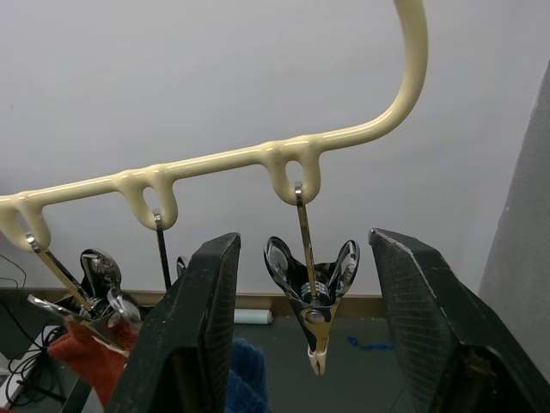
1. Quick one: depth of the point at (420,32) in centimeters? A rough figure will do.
9cm
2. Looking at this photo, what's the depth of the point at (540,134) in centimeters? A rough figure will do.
64cm
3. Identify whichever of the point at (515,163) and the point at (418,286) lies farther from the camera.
the point at (515,163)
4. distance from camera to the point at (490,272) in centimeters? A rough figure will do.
84cm
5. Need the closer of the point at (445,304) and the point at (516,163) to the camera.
the point at (445,304)
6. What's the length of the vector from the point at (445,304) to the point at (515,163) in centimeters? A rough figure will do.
82cm
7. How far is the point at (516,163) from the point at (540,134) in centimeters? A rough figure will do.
9cm
